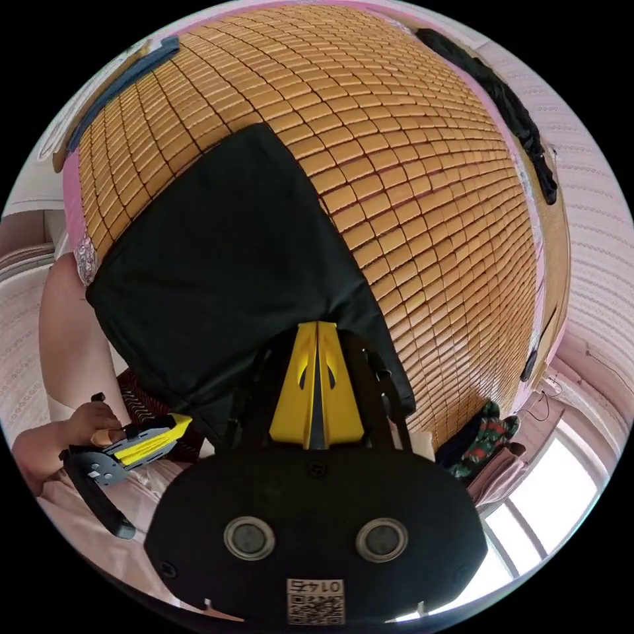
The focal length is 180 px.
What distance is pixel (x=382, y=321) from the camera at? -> 25.6 cm
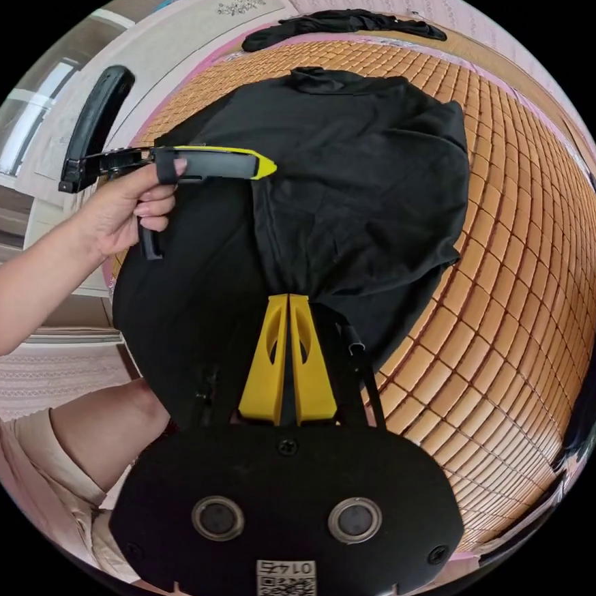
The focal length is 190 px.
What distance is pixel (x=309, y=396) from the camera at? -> 6.4 cm
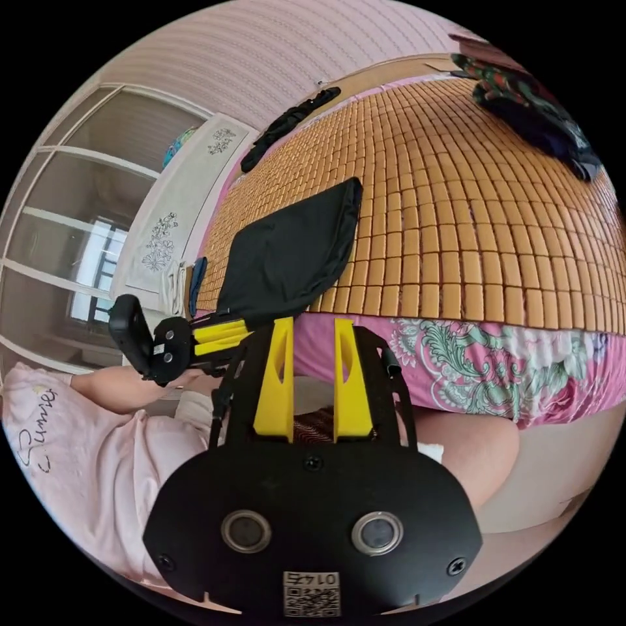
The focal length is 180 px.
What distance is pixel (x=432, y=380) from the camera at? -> 19.9 cm
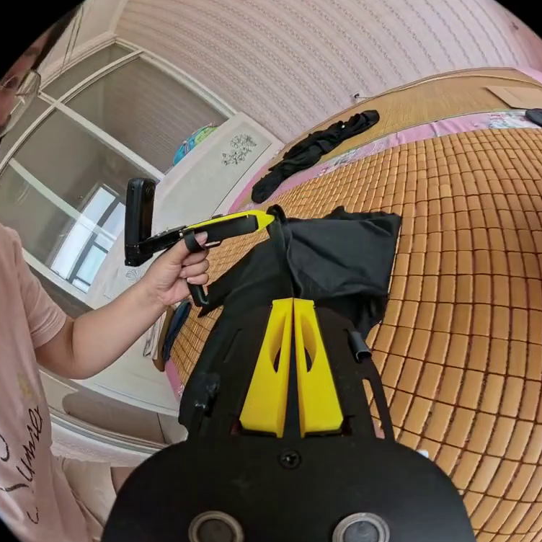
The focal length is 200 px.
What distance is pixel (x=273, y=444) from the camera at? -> 4.1 cm
